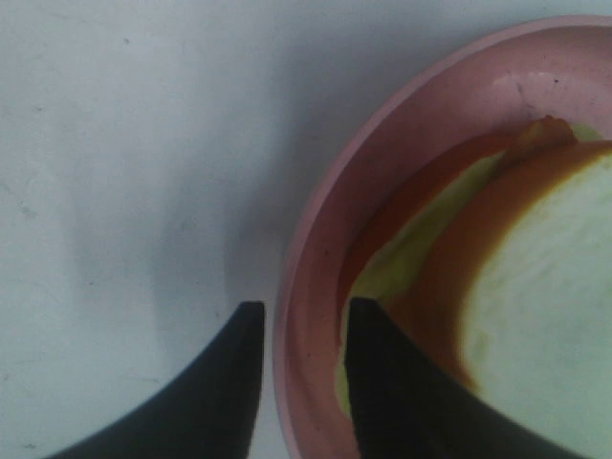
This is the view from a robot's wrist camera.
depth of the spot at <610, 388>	0.16 m
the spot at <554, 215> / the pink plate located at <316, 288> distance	0.08 m
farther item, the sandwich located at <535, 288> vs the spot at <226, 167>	the spot at <226, 167>
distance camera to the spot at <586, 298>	0.15 m
